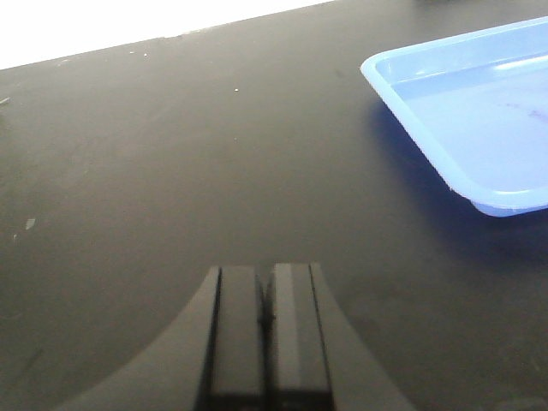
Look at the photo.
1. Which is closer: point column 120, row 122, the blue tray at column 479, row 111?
The blue tray at column 479, row 111 is in front.
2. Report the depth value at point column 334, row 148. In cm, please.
I'd say 37.7 cm.
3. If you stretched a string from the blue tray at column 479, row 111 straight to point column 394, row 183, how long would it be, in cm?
About 12.4 cm, straight-line.
